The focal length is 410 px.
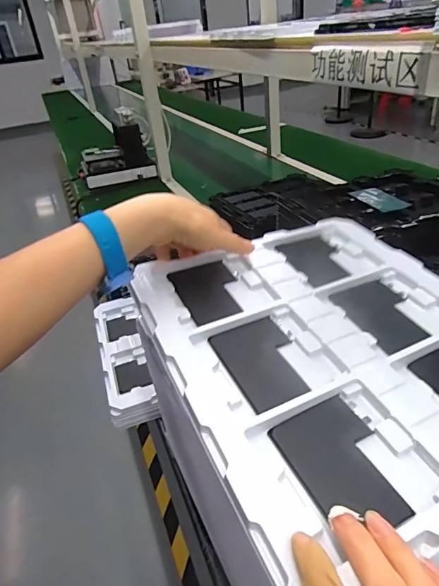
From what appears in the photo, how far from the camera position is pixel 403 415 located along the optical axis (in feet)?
0.94

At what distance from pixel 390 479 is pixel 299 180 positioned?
2.924 feet

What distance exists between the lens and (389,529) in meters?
0.22

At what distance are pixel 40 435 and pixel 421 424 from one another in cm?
81.3

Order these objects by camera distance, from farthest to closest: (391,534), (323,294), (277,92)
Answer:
(277,92), (323,294), (391,534)

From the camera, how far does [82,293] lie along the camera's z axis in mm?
319

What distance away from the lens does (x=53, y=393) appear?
85.7cm

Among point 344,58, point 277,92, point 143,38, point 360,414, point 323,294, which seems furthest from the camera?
point 277,92

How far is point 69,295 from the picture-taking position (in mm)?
309

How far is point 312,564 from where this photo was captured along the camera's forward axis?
209 millimetres

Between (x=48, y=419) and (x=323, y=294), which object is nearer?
(x=323, y=294)

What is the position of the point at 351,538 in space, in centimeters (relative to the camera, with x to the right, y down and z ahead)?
(7.1, 13.1, 22.0)

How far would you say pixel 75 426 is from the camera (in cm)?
90.9

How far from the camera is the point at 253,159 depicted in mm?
1786

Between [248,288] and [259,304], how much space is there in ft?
0.10

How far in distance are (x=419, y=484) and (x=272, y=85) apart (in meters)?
1.52

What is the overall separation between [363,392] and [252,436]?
0.09 m

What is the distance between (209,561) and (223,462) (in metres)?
0.23

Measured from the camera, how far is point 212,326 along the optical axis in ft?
1.20

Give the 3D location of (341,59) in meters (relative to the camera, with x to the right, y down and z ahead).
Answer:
(0.153, -0.290, 0.514)

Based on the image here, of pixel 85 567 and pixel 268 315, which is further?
pixel 85 567

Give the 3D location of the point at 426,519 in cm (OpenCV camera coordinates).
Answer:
(11.9, 13.0, 23.7)

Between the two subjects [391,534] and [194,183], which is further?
[194,183]
